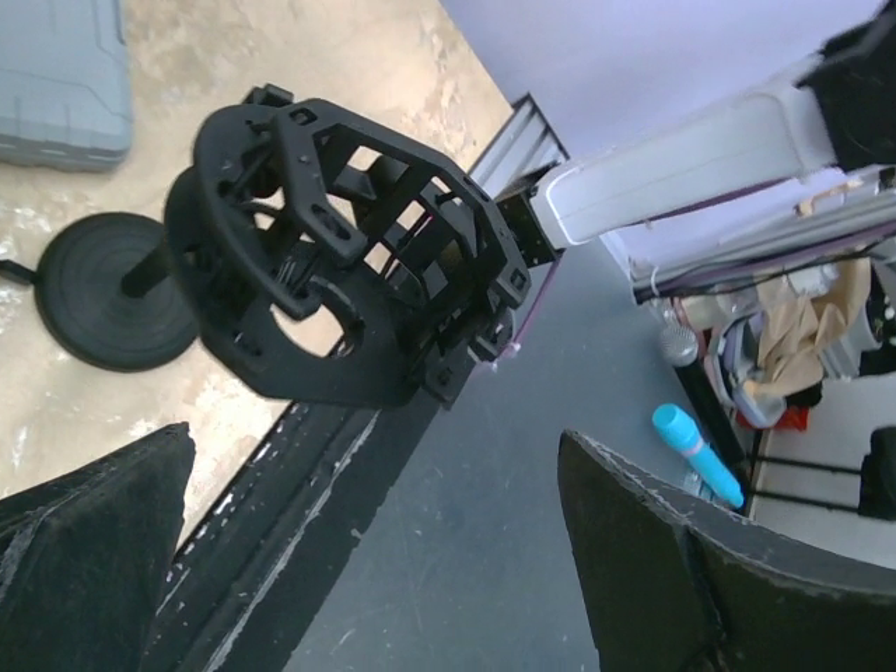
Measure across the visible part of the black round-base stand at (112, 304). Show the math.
Physical size ≈ 10.5 cm
Endpoints: (83, 219), (136, 371)
Size in the image = sqrt((136 - 83)^2 + (371 - 219)^2) = 161 px
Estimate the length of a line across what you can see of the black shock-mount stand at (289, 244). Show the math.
Physical size ≈ 8.0 cm
Endpoints: (263, 396), (315, 99)
Size in the image = sqrt((315 - 263)^2 + (396 - 99)^2) = 302 px
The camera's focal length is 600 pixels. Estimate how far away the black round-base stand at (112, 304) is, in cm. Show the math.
Depth = focal length * physical size / size in the image = 600 * 10.5 / 161 = 39.1 cm
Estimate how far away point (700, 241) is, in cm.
77.1
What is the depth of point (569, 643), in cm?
61.2
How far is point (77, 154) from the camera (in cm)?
37.5
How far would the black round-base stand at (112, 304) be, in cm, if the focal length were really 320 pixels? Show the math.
Depth = focal length * physical size / size in the image = 320 * 10.5 / 161 = 20.9 cm
